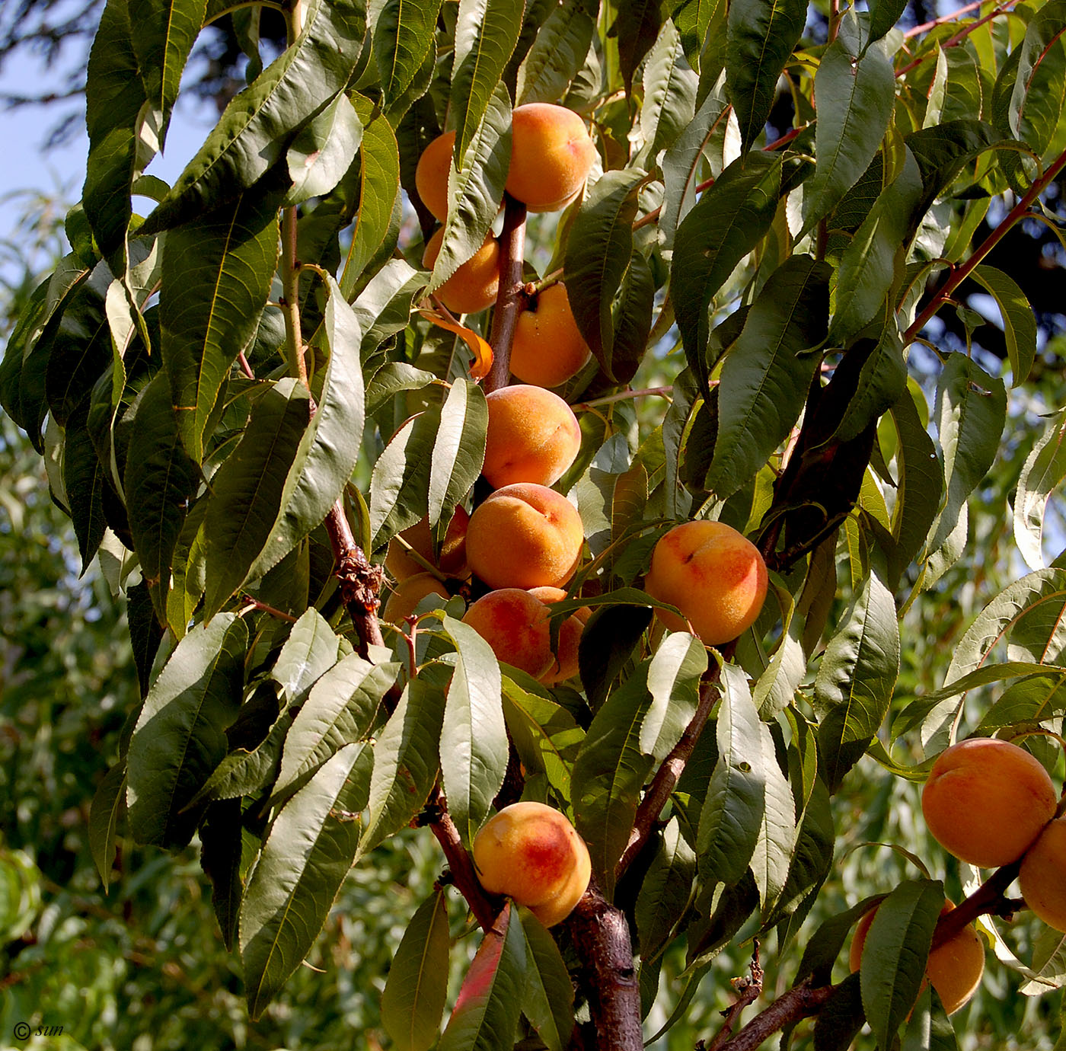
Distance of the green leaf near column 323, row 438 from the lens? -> 75.2 centimetres
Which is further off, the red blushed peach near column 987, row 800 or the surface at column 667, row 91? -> the surface at column 667, row 91
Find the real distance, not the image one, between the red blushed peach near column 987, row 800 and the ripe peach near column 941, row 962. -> 9.2 centimetres
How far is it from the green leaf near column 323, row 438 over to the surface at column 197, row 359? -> 7.9 centimetres
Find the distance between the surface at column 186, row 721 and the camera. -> 82.4 centimetres
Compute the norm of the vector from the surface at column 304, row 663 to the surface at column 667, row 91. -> 45.7 centimetres
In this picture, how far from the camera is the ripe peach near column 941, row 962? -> 89.2 centimetres
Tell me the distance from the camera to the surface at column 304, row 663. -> 80.0 centimetres
